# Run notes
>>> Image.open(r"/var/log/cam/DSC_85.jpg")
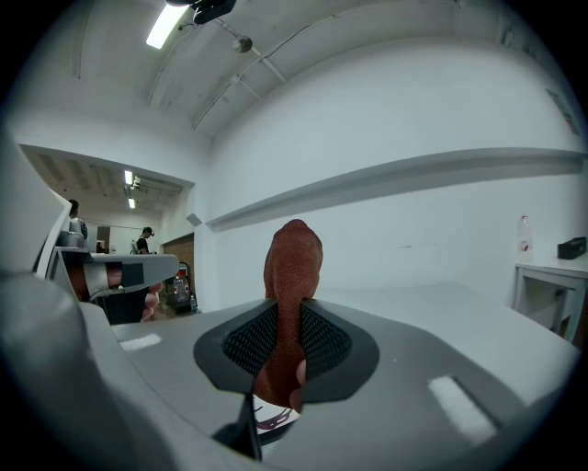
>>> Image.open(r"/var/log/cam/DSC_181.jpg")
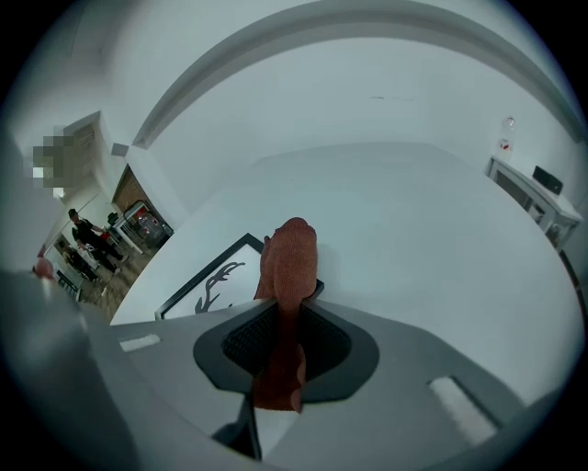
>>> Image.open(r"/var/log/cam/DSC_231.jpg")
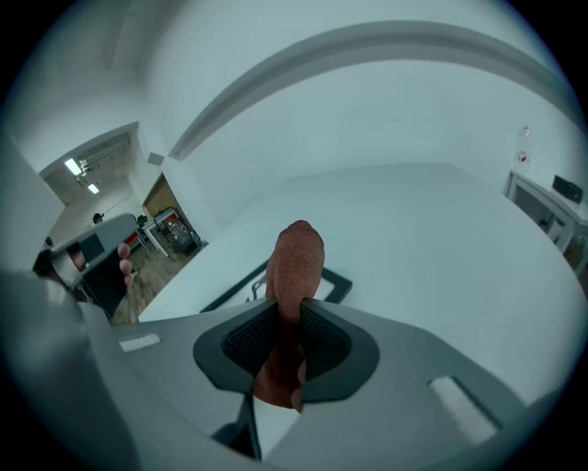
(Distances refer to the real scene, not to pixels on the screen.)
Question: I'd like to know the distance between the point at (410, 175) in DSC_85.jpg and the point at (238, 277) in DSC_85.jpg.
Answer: approx 1.80 m

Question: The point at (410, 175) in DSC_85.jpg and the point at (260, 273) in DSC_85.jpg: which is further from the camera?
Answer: The point at (260, 273) in DSC_85.jpg is deeper.

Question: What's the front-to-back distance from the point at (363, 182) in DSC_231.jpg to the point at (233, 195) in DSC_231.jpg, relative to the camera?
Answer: 0.85 m more distance.

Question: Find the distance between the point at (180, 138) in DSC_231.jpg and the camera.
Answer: The camera is 0.98 m from the point at (180, 138) in DSC_231.jpg.

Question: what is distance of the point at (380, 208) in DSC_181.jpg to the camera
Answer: 0.22 m from the camera.

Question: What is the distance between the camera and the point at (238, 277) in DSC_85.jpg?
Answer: I'd say 1.47 m.

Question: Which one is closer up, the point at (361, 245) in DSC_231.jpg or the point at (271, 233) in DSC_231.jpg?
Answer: Going with the point at (361, 245) in DSC_231.jpg.

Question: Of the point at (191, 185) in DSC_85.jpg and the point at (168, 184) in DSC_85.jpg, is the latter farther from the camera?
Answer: yes

